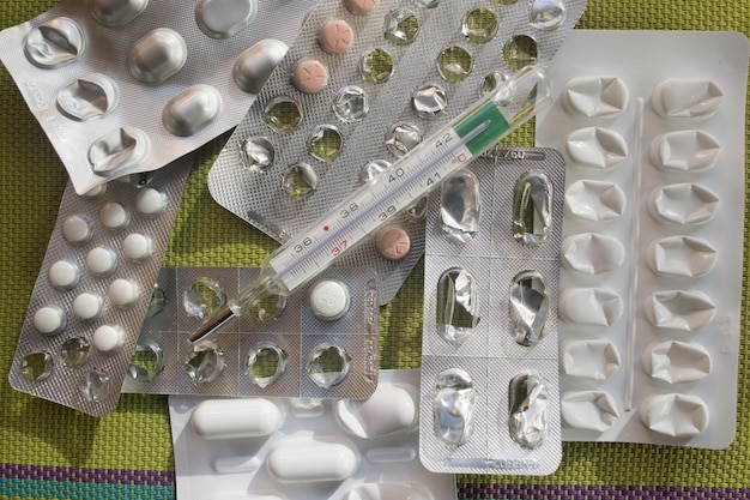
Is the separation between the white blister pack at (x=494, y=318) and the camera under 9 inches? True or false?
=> False.
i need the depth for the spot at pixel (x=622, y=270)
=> 12.4 inches.
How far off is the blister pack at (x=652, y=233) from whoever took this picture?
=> 12.4 inches.
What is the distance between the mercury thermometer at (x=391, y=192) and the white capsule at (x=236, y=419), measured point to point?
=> 3.0 inches.
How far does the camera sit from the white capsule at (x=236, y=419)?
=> 12.4 inches.
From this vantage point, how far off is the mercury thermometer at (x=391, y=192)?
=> 11.9 inches.
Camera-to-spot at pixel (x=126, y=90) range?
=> 12.5 inches.
